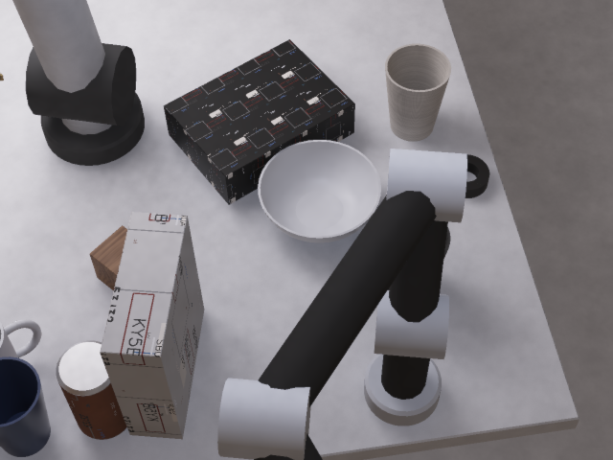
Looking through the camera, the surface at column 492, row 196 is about 138.6 centimetres away.
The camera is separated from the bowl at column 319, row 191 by 139.0 centimetres.
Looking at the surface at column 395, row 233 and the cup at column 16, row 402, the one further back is the cup at column 16, row 402.
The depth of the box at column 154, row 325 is 104.9 centimetres.
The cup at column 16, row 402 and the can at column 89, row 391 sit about 14.7 centimetres from each other.
